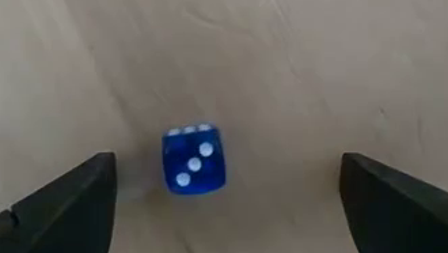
Question: The small blue die: how wide?
Answer: approximately 1.4 cm

